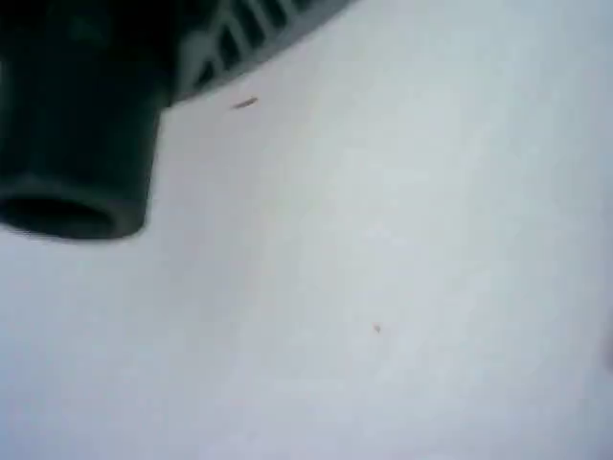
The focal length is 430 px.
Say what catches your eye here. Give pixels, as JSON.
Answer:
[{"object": "black sleeve", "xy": [81, 125]}]

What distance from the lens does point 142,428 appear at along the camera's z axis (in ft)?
0.771

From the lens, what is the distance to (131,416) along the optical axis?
23.9 cm
